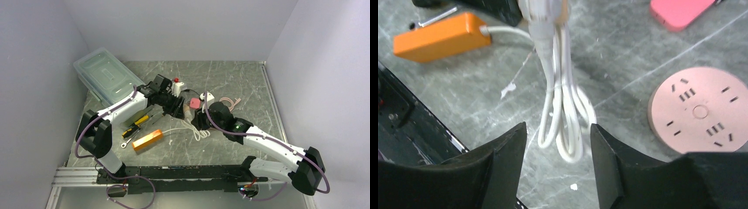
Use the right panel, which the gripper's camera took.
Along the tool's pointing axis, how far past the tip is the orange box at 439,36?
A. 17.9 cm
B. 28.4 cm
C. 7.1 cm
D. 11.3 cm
A.

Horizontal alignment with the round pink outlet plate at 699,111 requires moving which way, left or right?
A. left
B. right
B.

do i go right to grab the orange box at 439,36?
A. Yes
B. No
B.

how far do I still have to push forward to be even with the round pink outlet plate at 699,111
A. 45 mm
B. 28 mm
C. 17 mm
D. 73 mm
A.

